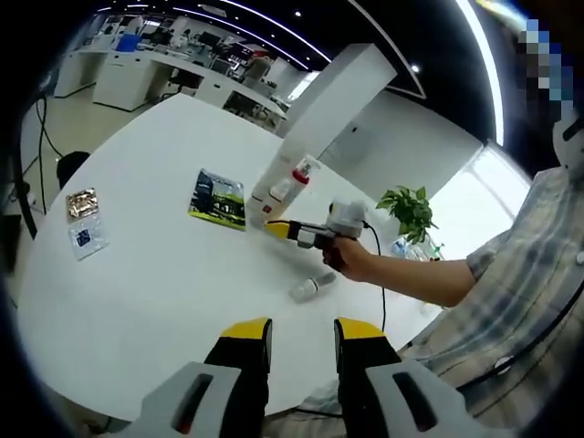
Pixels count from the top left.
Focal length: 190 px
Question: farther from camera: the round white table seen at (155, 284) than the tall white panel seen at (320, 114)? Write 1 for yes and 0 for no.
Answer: 0

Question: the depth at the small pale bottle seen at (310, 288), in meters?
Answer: 0.342 meters

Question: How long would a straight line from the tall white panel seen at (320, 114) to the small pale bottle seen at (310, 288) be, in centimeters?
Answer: 278.2 centimeters

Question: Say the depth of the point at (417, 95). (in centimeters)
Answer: 223.7 centimeters

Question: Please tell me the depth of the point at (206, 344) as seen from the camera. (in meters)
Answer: 0.186 meters

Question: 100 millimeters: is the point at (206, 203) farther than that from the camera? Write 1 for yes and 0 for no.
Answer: 1

